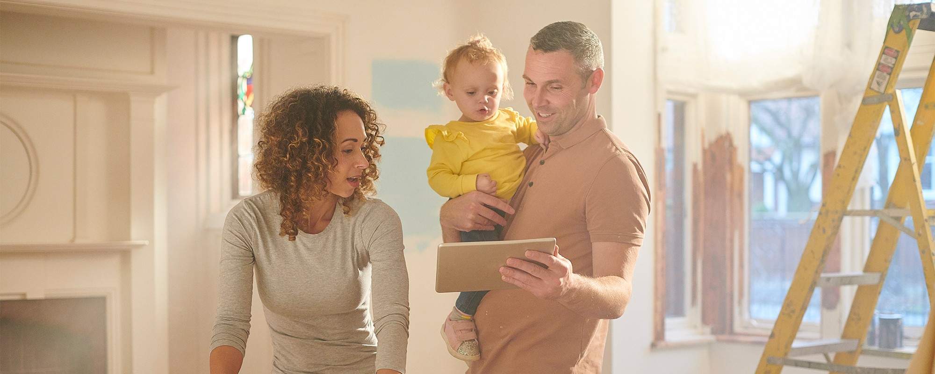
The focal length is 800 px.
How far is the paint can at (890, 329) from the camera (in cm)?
363.9
